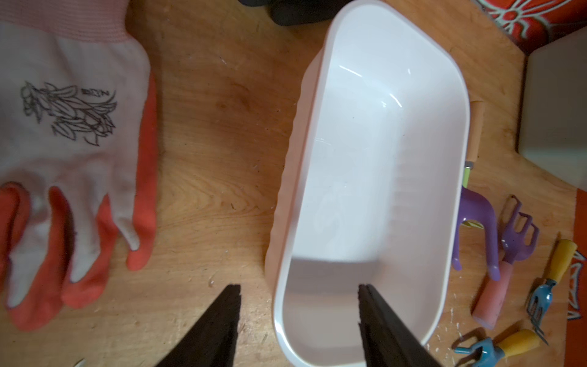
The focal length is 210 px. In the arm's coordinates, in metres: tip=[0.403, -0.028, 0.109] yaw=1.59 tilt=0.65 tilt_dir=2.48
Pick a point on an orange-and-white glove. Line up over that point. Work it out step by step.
Orange-and-white glove: at (78, 129)
Spot straight below the gripper: (276, 270)
Offset right in the picture ≈ -0.105 m
Offset up in the picture ≈ 0.078 m
Picture right, in the arm's axes = (cos(yaw), sin(yaw)) = (cos(1.59), sin(1.59)) = (-0.019, 1.000)
Picture up, in the arm's axes = (-sin(yaw), cos(yaw)) = (-1.000, -0.019)
Move = offset right · picture right + offset up · picture up = -0.105 · (-0.019, 1.000) + 0.078 · (-1.000, -0.019) = (-0.076, -0.106) m
New position = tip + move = (0.403, -0.028) + (-0.076, -0.106) = (0.327, -0.134) m
Length of the move = √((-0.076)² + (-0.106)²) = 0.130 m
Lined up before moving (within 0.02 m)? 0.130 ≥ 0.02, so no
